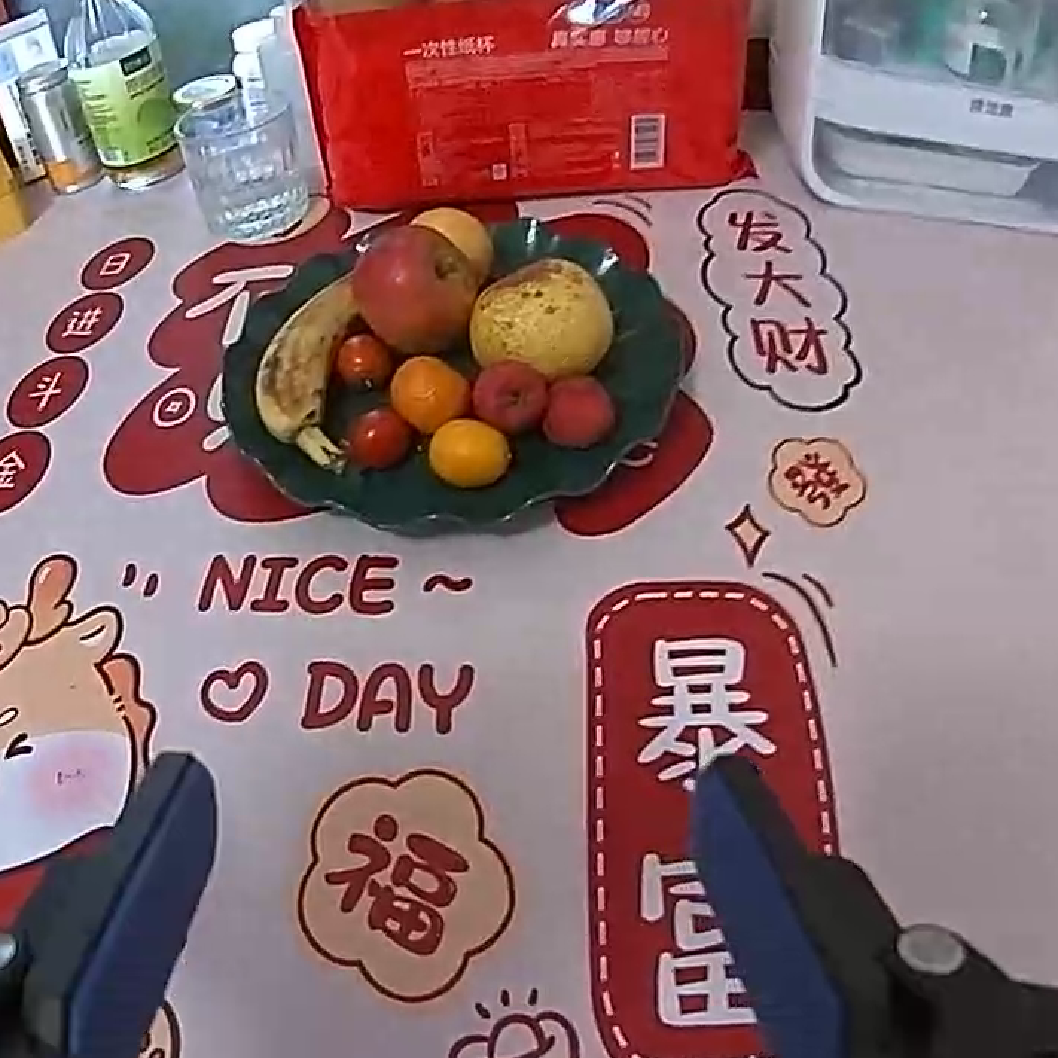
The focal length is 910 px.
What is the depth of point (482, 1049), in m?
0.27
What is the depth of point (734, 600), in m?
0.37
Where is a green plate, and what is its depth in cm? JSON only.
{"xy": [643, 369], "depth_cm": 43.5}
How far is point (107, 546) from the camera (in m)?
0.42
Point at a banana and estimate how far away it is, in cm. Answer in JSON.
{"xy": [296, 369], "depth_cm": 43.4}
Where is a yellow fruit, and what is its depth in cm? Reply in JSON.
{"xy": [543, 314], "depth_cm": 41.0}
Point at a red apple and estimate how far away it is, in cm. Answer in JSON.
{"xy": [412, 281], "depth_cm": 42.7}
